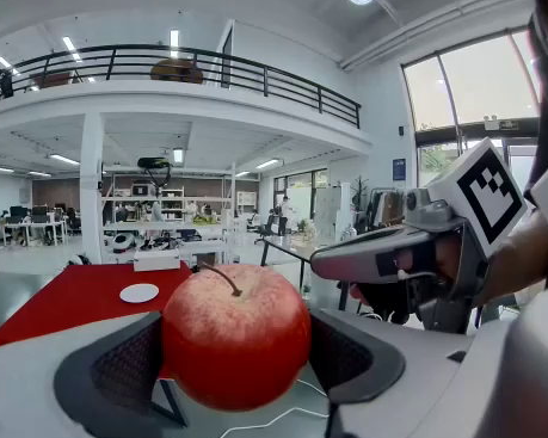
- distance from the surface at (125,108) to the surface at (108,251): 6.9 ft
- camera depth of the surface at (108,251): 6.3 ft
- depth of the surface at (125,108): 5.5 ft
- distance between the surface at (97,211) and the surface at (348,113): 17.7 ft
- Distance (the surface at (344,187), the surface at (326,302)): 10.3 ft
